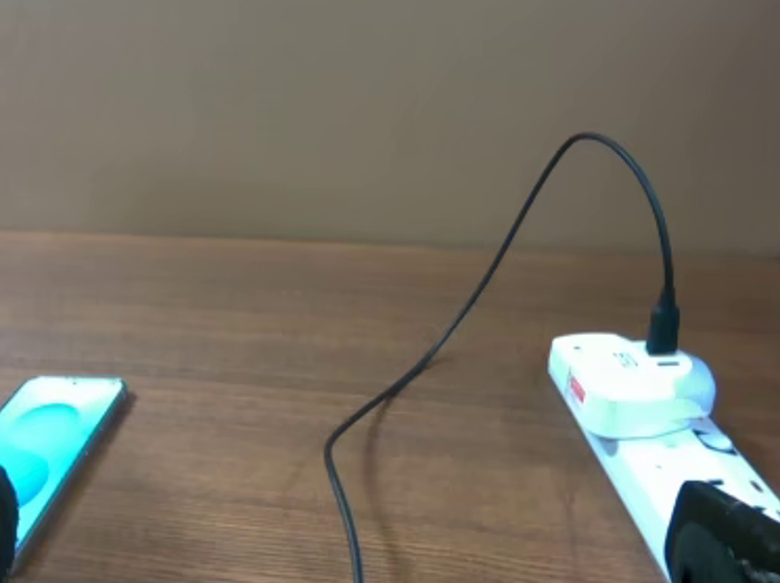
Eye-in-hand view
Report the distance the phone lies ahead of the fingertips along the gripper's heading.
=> About 0.233 m
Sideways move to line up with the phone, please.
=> 0.175 m to the left
